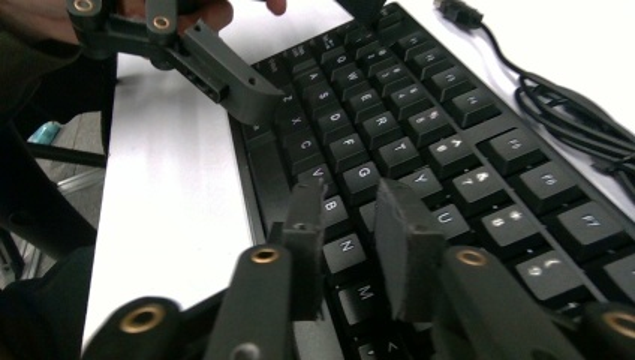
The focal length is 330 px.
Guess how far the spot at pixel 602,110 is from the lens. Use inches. Roughly 5.7 inches.
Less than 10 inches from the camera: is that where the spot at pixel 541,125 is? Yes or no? Yes
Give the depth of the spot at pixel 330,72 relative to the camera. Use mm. I'd say 187 millimeters.
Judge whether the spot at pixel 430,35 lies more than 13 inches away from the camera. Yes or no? No
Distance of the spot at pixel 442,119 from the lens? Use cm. Looks like 14.6 centimeters.
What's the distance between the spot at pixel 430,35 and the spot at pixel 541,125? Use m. Straight line: 0.077 meters.
